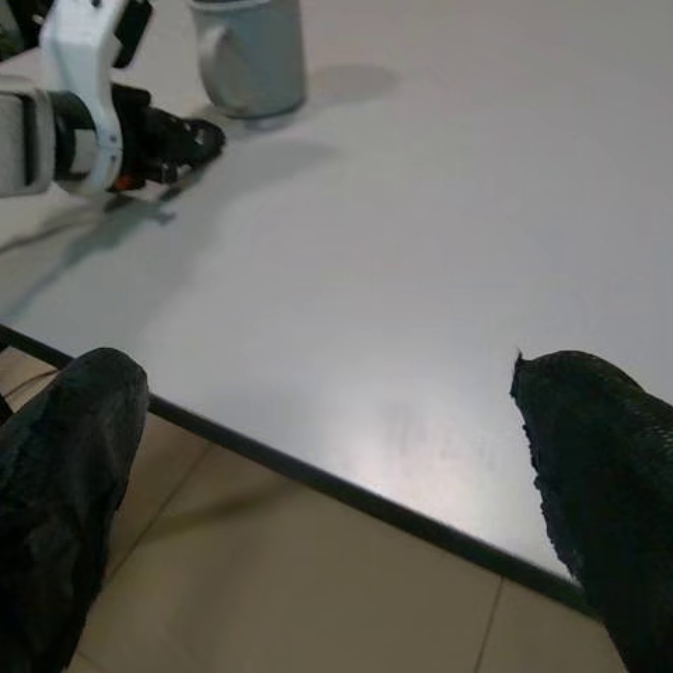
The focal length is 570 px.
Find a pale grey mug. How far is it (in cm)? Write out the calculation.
Pixel: (247, 38)
Endpoints: (200, 61), (303, 52)
Apparent span = sqrt((303 - 200)^2 + (61 - 52)^2) = 103 px
Actual span: about 7.8 cm
Depth = focal length * actual span / apparent span = 570 * 7.8 / 103 = 43.2 cm
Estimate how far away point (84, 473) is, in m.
0.073
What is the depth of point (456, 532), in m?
0.201
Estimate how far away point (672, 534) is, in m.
0.061
